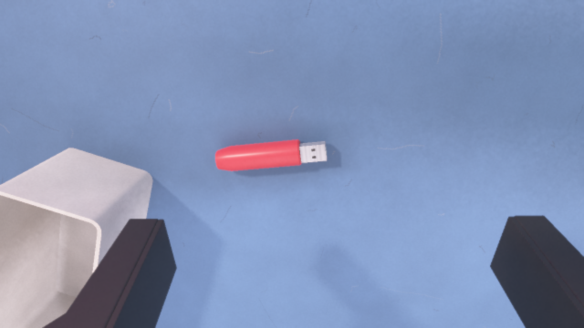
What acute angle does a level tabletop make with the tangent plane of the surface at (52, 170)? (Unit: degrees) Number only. 90
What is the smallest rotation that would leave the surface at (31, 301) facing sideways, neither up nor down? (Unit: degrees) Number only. 0
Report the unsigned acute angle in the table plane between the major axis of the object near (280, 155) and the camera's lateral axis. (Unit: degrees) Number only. 7
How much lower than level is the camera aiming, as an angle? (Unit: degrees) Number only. 67
